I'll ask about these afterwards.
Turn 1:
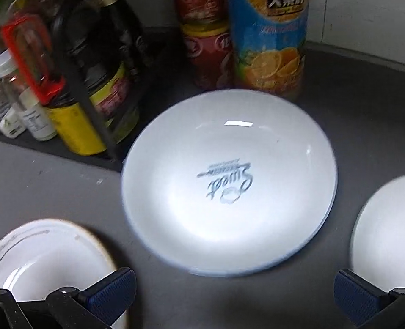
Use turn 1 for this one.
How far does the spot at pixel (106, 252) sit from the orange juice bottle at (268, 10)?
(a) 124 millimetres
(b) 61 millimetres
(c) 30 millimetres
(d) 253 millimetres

d

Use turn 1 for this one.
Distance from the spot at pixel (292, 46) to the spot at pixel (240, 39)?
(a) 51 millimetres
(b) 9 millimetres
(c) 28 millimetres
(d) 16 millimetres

a

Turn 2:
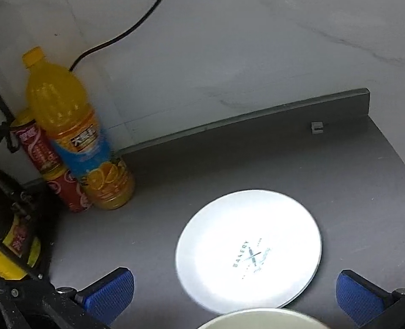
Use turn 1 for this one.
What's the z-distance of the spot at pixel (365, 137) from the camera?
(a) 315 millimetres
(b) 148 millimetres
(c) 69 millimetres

a

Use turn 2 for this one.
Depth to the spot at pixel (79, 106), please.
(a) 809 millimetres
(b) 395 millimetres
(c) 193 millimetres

b

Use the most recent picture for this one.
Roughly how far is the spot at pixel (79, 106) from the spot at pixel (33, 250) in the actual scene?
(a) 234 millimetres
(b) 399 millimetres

a

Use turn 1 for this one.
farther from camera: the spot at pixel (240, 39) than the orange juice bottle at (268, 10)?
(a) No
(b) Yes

b

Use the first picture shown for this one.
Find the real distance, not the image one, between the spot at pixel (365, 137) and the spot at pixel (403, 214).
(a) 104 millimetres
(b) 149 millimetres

a

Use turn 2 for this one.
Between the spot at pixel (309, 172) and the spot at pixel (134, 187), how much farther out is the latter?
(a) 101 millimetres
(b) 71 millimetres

b

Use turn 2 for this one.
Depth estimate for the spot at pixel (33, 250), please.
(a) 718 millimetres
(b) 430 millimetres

b

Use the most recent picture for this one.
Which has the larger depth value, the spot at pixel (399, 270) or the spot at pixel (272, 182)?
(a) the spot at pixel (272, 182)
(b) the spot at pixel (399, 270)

a

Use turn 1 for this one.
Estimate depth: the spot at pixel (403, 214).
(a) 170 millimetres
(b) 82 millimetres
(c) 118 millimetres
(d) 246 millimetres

d

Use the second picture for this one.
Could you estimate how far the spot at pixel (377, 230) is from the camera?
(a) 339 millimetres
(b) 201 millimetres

a

